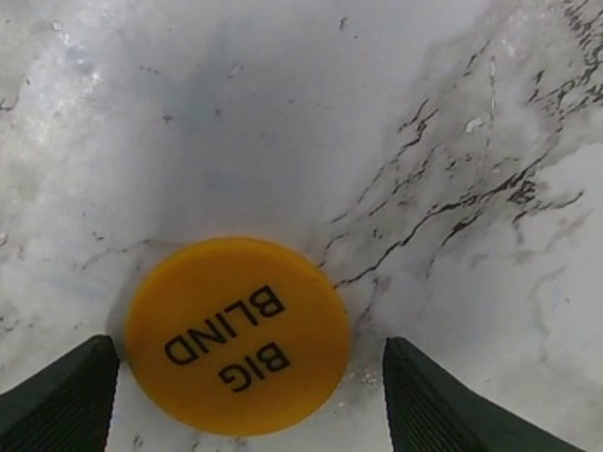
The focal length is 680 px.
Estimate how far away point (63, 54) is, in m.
0.125
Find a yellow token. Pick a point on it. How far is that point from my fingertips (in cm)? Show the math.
Where the fingertips would meet: pixel (248, 352), depth ≈ 14.9 cm
Yellow token: pixel (238, 335), depth ≈ 14.4 cm
Forward = object depth − fingertip depth = 14.4 − 14.9 = -0.5 cm
Right of the fingertips ≈ -0.2 cm
Down from the fingertips ≈ -0.4 cm
Distance = √(forward² + right² + down²) = √((-0.5)² + (-0.2)² + (-0.4)²) = 0.7 cm
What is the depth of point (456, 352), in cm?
15.2
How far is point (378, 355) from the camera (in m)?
0.153
